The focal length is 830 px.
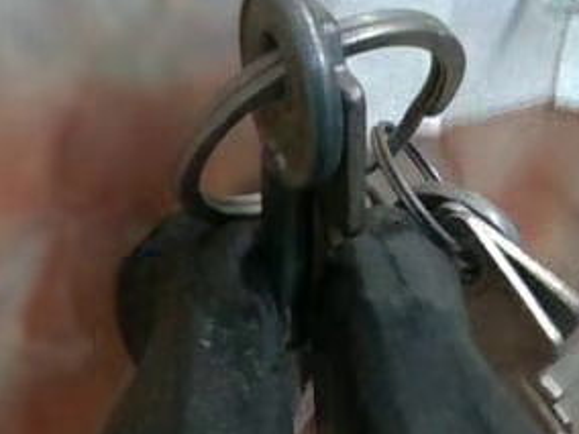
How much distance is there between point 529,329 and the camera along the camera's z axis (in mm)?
111

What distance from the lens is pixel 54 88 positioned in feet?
0.286

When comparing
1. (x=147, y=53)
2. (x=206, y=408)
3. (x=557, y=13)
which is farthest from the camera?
(x=557, y=13)

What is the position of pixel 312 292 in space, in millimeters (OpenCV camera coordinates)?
(3, 9, 99)

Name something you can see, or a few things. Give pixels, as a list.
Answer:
- steel split ring [331, 133]

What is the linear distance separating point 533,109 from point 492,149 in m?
0.012

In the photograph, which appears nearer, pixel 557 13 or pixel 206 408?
pixel 206 408

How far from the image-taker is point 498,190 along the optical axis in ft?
0.525

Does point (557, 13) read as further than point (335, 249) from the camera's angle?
Yes

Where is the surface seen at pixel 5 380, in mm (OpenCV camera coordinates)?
(-35, 20, 100)

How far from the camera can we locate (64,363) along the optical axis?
0.105 metres

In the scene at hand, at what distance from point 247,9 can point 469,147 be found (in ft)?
0.209

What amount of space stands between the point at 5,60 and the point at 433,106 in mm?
57

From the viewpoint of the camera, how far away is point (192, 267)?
95 millimetres

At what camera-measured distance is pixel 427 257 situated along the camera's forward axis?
94 millimetres

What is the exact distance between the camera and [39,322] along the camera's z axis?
9.9 cm

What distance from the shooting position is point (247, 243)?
0.101m
